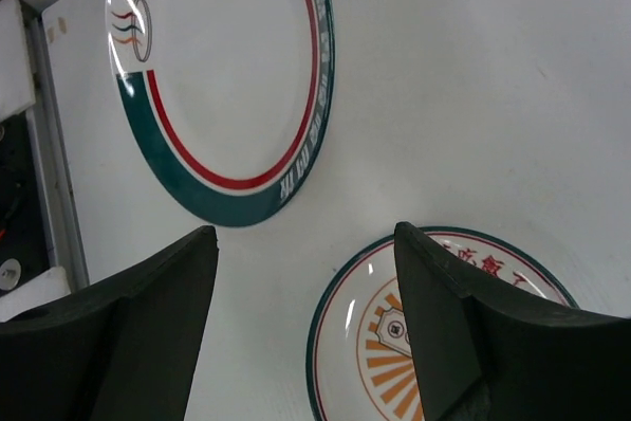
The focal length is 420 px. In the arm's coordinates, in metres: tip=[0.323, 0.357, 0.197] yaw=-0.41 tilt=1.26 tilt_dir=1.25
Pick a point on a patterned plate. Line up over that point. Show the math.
Patterned plate: pixel (362, 382)
Spot straight below the gripper: (374, 286)
Offset right in the image ≈ -0.012 m
Offset up in the image ≈ -0.062 m
Image right, in the arm's axes = (cos(yaw), sin(yaw)) = (cos(-0.41), sin(-0.41)) = (0.917, -0.399)
Image up, in the arm's axes = (-sin(yaw), cos(yaw)) = (0.399, 0.917)
Move = offset right × image right + offset up × image up = -0.012 × (0.917, -0.399) + (-0.062) × (0.399, 0.917) = (-0.036, -0.052) m
New position = tip + move = (0.323, 0.357) + (-0.036, -0.052) = (0.287, 0.305) m
Distance to move = √((-0.036)² + (-0.052)²) = 0.063 m
Lined up to begin with (within 0.02 m)? 0.063 ≥ 0.02, so no
